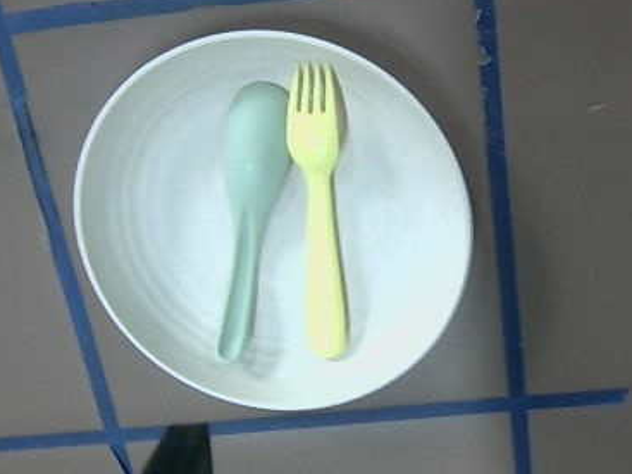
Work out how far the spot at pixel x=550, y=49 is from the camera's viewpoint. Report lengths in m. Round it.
0.38 metres
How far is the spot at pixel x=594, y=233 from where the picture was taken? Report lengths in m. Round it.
0.41 metres
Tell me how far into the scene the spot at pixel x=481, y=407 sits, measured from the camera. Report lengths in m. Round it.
0.45 metres
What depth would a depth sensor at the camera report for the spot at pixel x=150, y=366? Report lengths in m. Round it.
0.47 metres
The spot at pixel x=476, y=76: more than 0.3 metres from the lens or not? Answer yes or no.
Yes
